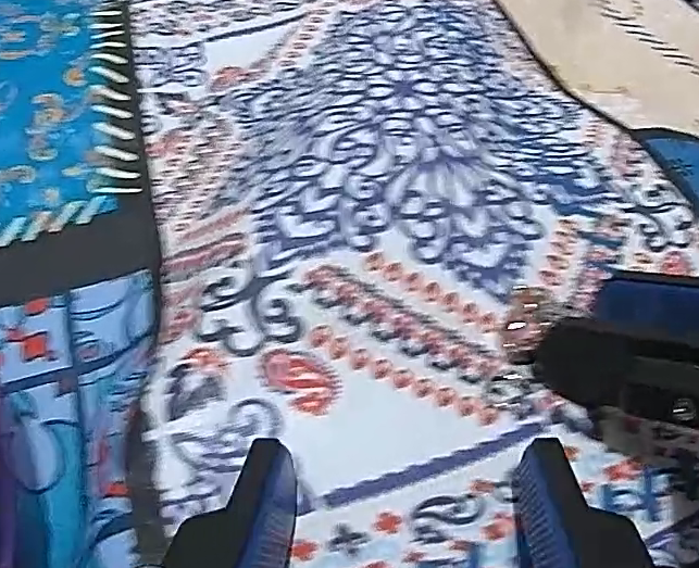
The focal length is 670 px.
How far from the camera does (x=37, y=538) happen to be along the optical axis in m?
0.139

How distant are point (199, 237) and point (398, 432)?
0.288ft

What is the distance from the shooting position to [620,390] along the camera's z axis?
0.124m

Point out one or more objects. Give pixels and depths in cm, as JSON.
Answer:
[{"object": "jewelry", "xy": [525, 316], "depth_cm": 15.9}]

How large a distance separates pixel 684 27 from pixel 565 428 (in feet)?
0.983

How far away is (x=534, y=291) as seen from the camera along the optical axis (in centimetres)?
16.3

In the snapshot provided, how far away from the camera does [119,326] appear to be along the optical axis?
187mm

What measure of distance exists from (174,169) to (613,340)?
0.164 meters

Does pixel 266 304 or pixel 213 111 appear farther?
pixel 213 111

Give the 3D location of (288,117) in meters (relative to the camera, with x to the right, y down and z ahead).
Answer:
(-0.020, -0.053, 0.209)

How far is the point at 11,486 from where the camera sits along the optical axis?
5.13 inches

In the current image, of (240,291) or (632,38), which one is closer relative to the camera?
(240,291)

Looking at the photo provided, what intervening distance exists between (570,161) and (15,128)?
20.3 cm

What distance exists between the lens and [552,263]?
169 mm

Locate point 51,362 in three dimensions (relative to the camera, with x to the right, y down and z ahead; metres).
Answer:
(-0.087, 0.022, 0.180)

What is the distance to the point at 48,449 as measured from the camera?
0.534 ft

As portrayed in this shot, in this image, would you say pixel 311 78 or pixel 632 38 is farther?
pixel 632 38

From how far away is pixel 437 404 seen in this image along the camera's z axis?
0.466ft
